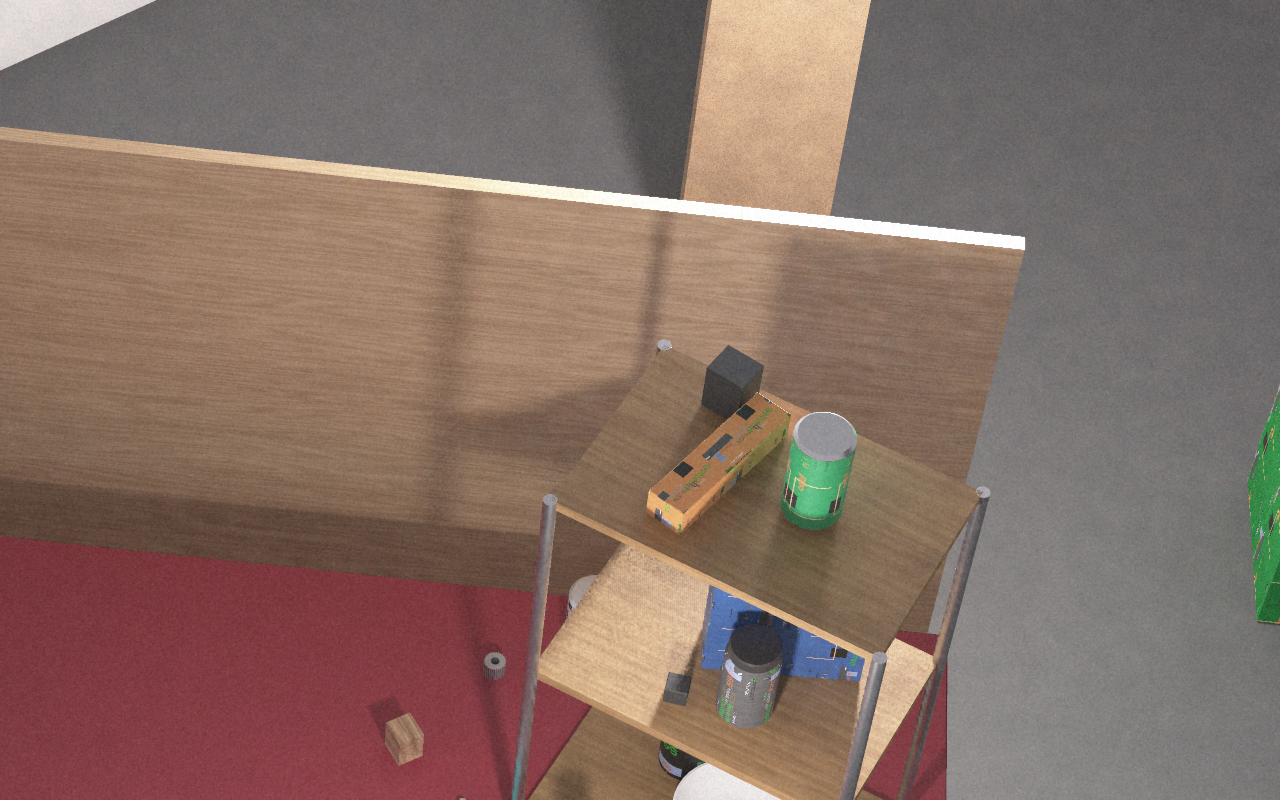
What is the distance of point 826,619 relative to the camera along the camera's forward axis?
358.5cm

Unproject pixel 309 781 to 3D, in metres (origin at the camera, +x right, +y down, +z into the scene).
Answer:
(-0.391, 0.451, 4.135)

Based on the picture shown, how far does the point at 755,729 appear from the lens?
385.7 cm

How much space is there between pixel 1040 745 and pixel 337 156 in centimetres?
160.5

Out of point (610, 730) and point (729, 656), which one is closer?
point (729, 656)

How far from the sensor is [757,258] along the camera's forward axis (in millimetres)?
4137

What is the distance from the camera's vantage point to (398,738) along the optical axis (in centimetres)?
413.2

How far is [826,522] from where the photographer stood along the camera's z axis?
11.973 feet

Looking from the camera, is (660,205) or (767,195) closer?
(660,205)

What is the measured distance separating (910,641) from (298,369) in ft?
2.732

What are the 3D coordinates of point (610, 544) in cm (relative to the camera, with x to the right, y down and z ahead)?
(-3.9, 18.9, 456.7)

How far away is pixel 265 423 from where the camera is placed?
4.425 metres

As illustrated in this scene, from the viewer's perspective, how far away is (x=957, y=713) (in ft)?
17.405

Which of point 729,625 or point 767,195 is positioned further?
point 767,195

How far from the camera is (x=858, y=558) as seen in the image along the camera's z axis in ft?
11.945

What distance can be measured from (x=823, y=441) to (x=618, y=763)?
2.442ft

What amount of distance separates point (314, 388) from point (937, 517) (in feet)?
3.285
